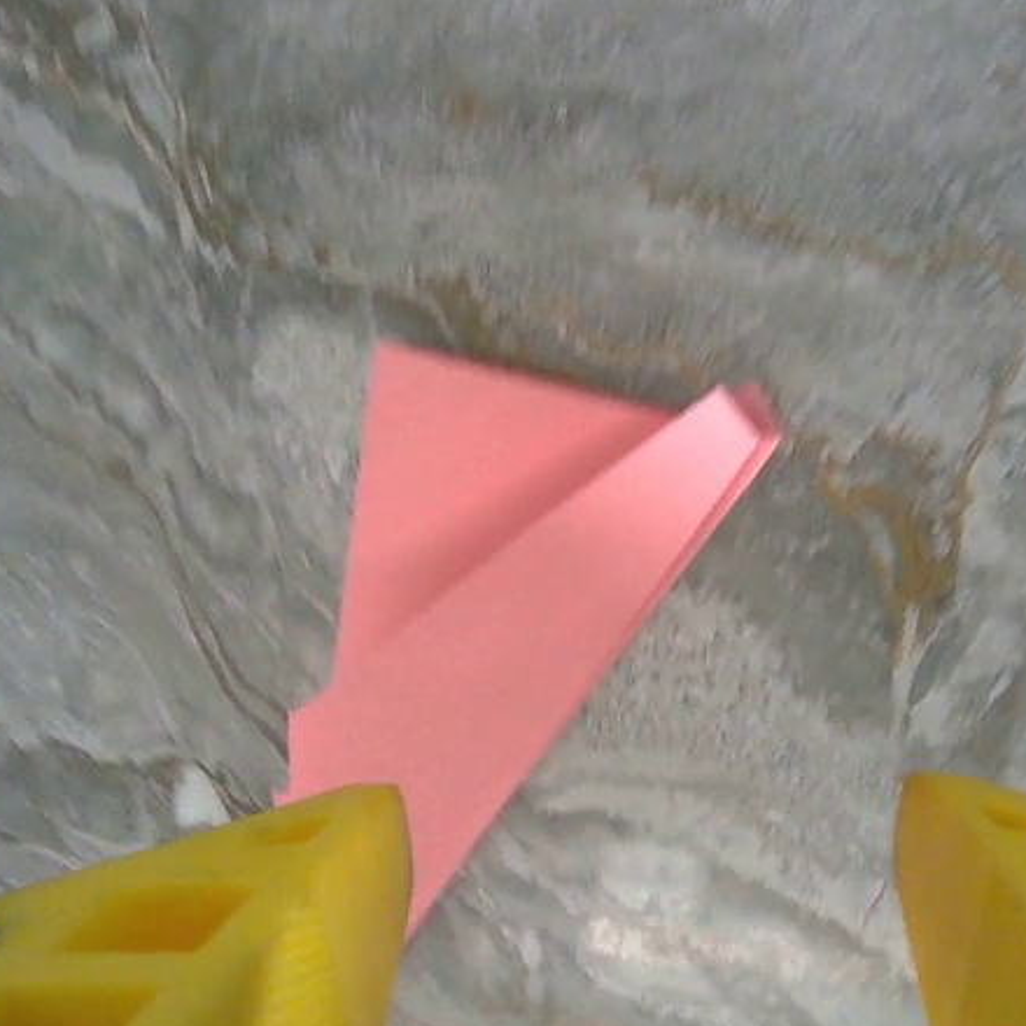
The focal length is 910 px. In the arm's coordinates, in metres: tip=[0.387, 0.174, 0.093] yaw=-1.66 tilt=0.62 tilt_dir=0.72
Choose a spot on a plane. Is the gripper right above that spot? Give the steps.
Plane: at (502, 598)
Spot straight below the gripper: (848, 666)
Error right in the image ~ -0.061 m
Error up in the image ~ 0.012 m
Image right, in the arm's axes = (cos(yaw), sin(yaw)) = (cos(-1.66), sin(-1.66)) = (-0.089, -0.996)
Image up, in the arm's axes = (-sin(yaw), cos(yaw)) = (0.996, -0.089)
Move = error right * image right + error up * image up = -0.061 * (-0.089, -0.996) + 0.012 * (0.996, -0.089) = (0.017, 0.060) m
New position = tip + move = (0.387, 0.174) + (0.017, 0.060) = (0.404, 0.234) m
Length of the move = sqrt(0.017**2 + 0.060**2) = 0.062 m
Lined up (within 0.02 m)? 0.062 >= 0.02, so no
